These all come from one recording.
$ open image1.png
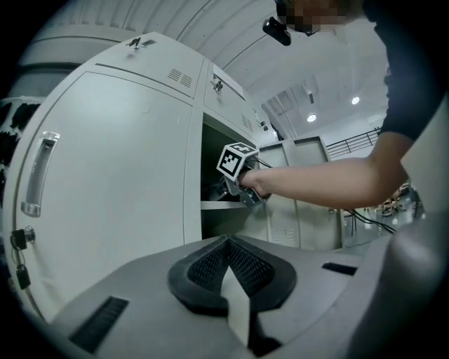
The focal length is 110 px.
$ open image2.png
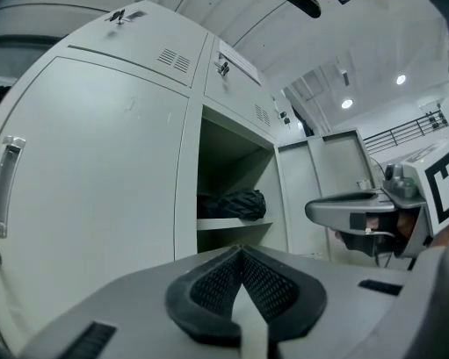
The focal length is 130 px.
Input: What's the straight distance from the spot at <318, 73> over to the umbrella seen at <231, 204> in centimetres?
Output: 570.9 centimeters
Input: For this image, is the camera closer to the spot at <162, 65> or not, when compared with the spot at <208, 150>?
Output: yes
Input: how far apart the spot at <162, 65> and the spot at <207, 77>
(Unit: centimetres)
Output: 11.2 centimeters
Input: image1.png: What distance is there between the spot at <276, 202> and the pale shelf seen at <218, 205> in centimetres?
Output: 20.7 centimeters
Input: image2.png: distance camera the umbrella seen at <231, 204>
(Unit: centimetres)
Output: 28.7 centimeters
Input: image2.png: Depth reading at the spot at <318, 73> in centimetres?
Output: 315.4 centimeters
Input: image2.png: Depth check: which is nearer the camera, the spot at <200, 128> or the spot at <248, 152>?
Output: the spot at <200, 128>
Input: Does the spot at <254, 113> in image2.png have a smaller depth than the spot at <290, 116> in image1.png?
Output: yes
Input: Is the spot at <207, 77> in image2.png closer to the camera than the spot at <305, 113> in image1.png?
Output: yes
